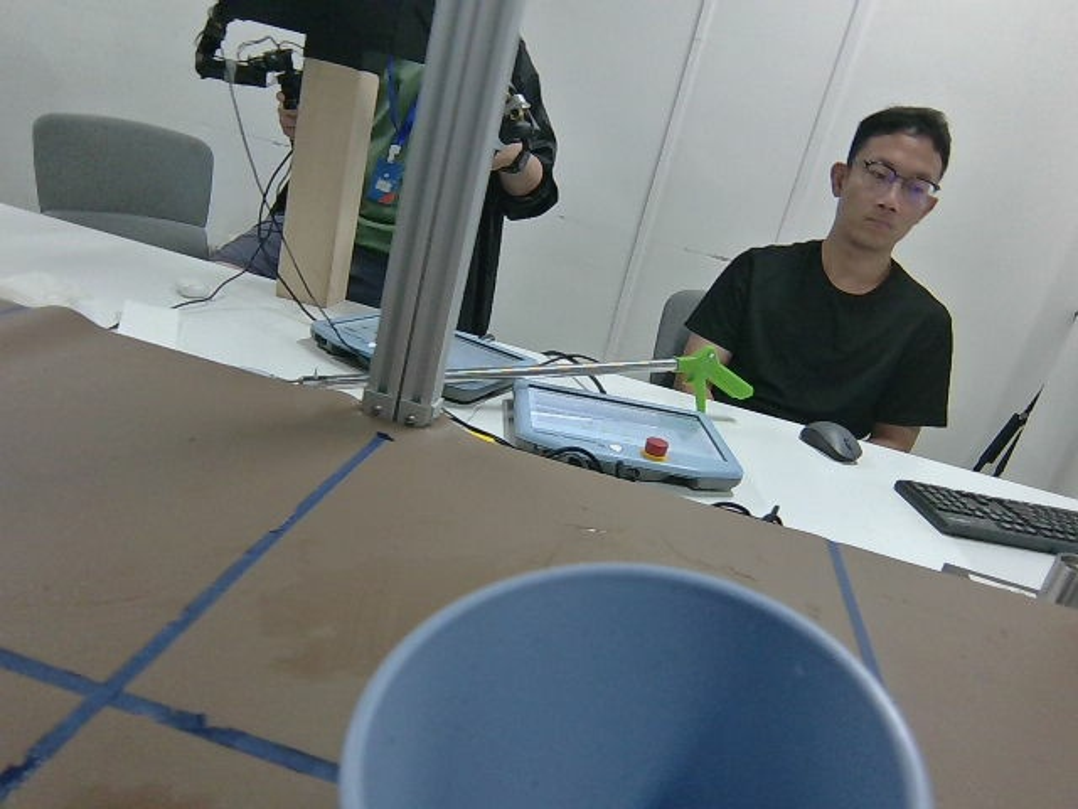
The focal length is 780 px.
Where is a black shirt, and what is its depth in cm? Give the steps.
Location: (826, 353)
Edge pixels: (699, 304), (949, 366)
Apparent span = √((949 - 699)² + (366 - 304)²) = 258 px
Actual span ≈ 48.9 cm
Depth = focal length × actual span / apparent span = 780 × 48.9 / 258 = 147.8 cm
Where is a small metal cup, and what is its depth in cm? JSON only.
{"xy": [1053, 590], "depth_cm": 71.3}
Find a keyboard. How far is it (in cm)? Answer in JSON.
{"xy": [967, 514], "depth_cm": 107.9}
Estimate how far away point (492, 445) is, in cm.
70.8
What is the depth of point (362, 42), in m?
1.232
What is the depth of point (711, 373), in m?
1.235
